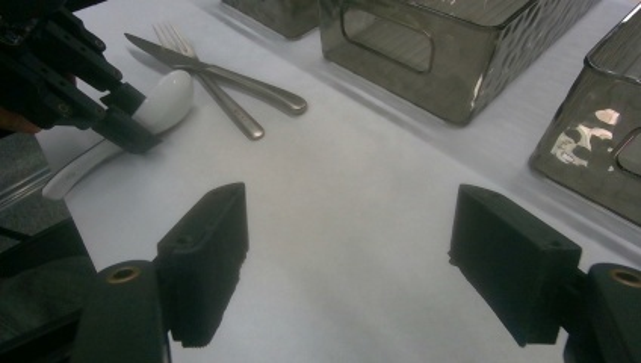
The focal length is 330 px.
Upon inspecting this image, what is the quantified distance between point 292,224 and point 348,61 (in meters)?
0.16

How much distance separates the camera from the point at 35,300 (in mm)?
240

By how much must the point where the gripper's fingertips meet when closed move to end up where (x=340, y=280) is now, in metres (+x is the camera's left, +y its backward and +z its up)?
(-0.003, -0.067, -0.048)

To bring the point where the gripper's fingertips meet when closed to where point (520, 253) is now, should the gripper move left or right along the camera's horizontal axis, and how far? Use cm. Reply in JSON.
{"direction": "right", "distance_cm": 3.6}

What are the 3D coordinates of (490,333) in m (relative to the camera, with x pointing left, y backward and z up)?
(-0.082, -0.157, -0.073)

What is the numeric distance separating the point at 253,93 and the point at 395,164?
142mm

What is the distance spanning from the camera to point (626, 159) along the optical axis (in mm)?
164

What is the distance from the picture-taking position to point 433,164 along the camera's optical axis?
0.730ft

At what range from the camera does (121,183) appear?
238 millimetres

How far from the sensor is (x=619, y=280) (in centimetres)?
6.1

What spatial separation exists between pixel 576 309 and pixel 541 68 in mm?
272

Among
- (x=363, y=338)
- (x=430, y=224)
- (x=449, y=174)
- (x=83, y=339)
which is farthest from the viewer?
(x=449, y=174)

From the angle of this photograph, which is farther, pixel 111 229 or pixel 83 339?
pixel 111 229

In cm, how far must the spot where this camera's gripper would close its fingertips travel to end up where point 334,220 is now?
9.2

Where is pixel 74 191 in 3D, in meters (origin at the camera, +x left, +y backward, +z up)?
(0.179, -0.237, -0.007)

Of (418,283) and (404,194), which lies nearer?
(418,283)

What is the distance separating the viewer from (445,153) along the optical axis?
0.744 ft

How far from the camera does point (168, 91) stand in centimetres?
24.8

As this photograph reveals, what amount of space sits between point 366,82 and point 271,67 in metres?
0.09

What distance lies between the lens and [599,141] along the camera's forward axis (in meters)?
0.17

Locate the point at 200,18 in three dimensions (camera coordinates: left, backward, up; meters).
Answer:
(0.138, -0.378, 0.188)

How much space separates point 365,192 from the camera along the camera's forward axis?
0.700 ft

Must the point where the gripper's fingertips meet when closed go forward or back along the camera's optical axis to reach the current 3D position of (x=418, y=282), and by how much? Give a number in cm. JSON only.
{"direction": "forward", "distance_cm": 6.3}

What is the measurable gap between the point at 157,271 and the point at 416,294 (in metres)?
0.14

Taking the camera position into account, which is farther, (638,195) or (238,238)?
(638,195)

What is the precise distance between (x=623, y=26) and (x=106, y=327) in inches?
9.86

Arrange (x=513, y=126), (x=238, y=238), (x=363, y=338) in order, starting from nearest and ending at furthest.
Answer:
(x=238, y=238), (x=363, y=338), (x=513, y=126)
